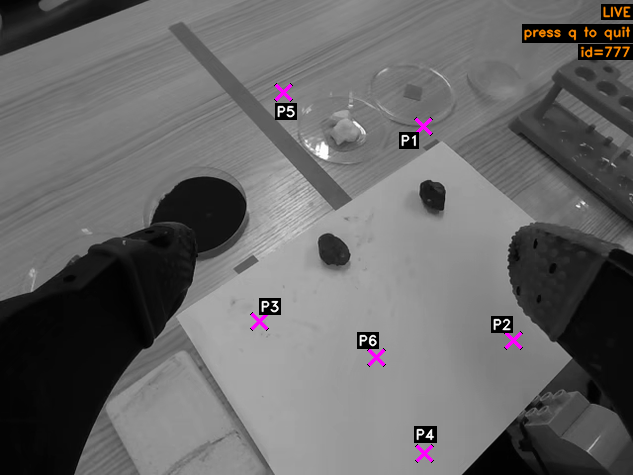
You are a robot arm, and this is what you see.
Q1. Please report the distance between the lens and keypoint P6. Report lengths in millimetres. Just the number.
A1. 290

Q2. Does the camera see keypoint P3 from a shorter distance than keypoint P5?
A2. Yes.

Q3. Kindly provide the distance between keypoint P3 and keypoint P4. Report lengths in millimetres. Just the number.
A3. 149

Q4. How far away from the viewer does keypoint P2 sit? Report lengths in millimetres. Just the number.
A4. 298

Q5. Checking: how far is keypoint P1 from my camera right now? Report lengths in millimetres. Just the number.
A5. 402

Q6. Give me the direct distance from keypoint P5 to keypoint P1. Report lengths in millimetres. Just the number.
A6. 154

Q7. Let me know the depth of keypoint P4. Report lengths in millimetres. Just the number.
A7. 261

